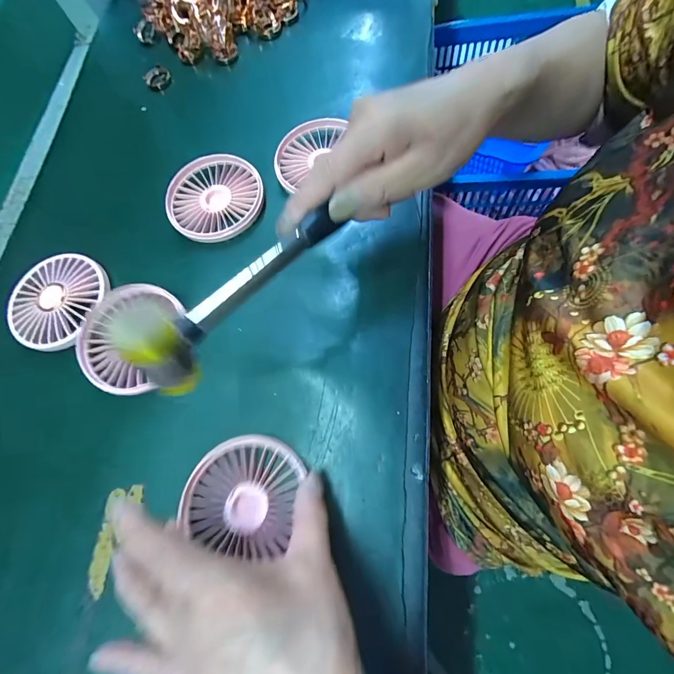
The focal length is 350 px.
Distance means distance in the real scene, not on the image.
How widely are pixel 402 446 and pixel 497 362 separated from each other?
0.10 metres

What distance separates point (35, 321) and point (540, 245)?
404 mm

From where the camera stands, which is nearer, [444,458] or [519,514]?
[519,514]

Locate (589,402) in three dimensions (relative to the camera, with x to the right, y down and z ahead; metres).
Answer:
(0.136, 0.035, 0.189)

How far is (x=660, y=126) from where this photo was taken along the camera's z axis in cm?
19.0

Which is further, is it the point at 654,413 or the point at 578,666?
the point at 578,666

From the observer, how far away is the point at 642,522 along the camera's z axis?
0.16m

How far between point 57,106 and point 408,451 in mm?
539

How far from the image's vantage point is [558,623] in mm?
779

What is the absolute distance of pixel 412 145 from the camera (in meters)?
0.19

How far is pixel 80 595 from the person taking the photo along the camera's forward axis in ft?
0.78

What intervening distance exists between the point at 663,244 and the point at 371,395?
18.6 centimetres

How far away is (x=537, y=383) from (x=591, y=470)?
54 millimetres

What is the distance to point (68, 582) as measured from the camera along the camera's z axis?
241mm

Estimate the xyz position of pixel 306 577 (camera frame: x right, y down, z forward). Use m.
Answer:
(-0.015, 0.123, 0.178)

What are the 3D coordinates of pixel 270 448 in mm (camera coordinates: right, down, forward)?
(-47, 79, 248)

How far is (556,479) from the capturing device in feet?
0.64

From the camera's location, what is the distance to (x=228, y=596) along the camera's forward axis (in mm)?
162

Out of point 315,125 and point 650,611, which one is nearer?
point 650,611

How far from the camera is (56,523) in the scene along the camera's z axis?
0.25 m

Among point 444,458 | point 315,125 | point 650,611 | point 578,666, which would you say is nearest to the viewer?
point 650,611

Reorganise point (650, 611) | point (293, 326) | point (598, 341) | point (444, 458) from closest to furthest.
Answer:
1. point (650, 611)
2. point (598, 341)
3. point (293, 326)
4. point (444, 458)

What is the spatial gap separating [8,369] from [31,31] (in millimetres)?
471
